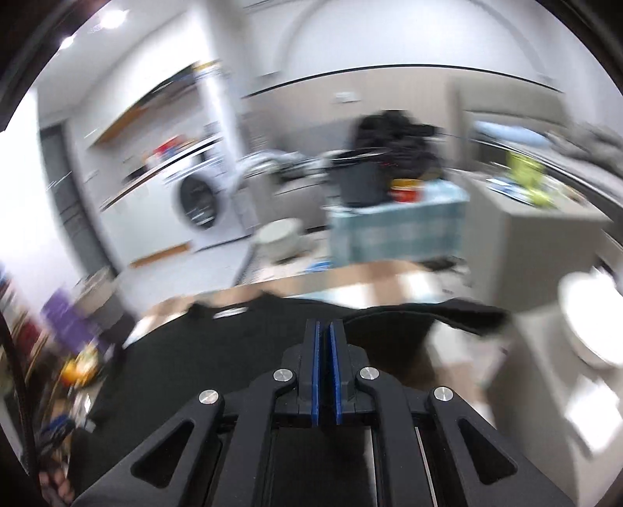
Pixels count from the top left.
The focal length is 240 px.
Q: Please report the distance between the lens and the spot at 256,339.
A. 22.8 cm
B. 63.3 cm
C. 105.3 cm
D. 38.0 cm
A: D
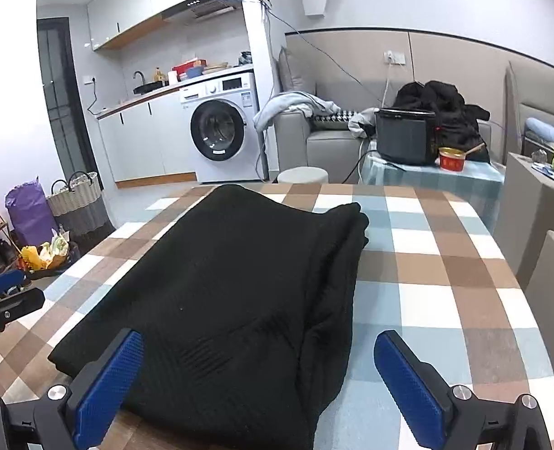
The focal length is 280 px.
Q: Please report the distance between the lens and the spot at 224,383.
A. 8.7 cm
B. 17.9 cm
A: B
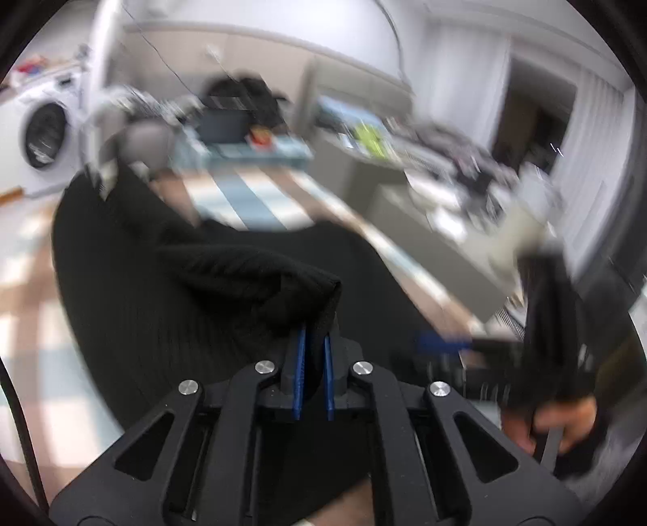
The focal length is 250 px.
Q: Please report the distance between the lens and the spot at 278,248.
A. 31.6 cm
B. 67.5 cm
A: A
